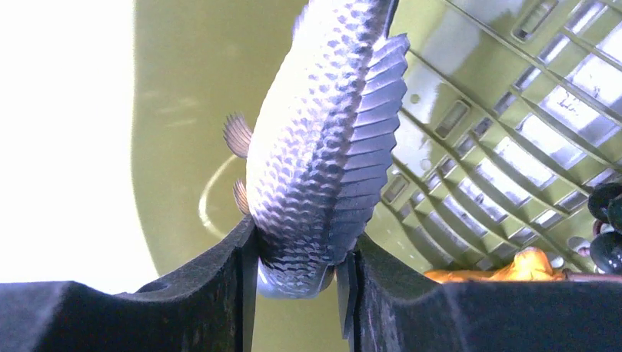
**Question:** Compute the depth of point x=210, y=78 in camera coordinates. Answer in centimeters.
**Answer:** 17

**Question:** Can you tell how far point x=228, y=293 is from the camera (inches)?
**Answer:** 3

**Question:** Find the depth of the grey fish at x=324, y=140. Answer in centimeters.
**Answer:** 9

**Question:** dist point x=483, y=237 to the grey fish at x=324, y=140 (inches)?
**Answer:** 6

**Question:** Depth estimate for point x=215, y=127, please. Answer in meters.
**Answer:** 0.20

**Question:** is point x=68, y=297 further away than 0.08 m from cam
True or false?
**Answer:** False

